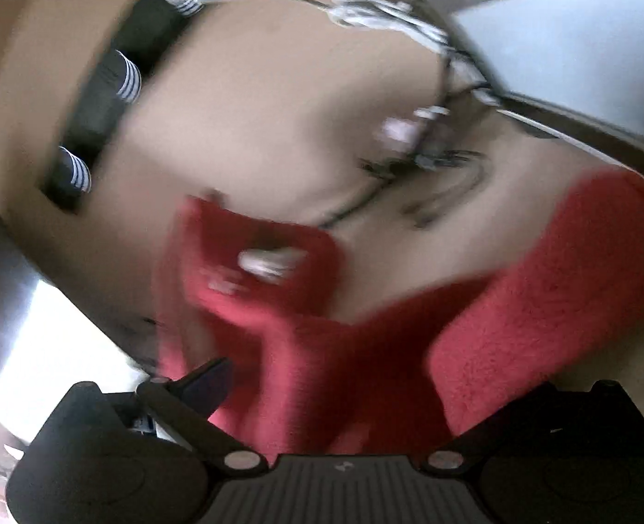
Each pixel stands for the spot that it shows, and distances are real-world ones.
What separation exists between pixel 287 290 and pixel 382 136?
17.2 centimetres

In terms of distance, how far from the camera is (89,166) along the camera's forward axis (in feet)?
1.26

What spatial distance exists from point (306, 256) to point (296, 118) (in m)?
0.16

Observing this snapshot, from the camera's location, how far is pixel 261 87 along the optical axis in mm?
336

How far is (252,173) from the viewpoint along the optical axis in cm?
38.9

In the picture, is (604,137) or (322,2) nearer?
(604,137)

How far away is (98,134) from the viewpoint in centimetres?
35.7

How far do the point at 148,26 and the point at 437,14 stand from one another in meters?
0.29

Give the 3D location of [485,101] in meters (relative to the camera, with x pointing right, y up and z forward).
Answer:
(0.156, 0.157, 0.289)

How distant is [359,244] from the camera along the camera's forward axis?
32.1 cm

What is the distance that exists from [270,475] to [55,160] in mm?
521

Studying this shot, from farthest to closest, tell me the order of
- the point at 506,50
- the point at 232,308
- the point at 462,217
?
the point at 232,308, the point at 462,217, the point at 506,50

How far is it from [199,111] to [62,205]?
0.28 m

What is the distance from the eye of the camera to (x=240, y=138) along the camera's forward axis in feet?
1.21

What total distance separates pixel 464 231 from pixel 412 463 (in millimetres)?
186

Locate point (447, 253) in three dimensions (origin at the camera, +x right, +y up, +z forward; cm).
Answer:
(7.9, 0.6, 21.3)

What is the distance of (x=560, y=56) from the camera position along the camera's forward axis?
0.10m

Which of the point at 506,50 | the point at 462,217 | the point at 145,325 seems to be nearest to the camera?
the point at 506,50

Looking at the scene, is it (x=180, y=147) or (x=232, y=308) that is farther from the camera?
(x=180, y=147)

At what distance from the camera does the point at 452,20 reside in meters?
0.19

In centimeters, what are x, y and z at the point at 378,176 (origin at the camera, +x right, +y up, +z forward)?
(5.6, 8.6, 34.6)

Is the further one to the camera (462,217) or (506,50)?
(462,217)

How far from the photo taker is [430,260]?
223 millimetres
